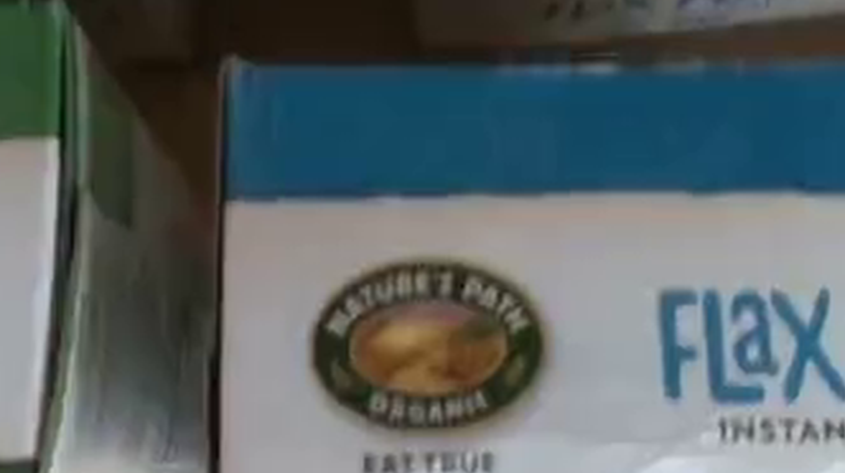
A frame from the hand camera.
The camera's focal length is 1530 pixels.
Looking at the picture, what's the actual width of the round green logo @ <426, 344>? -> 1.1 in
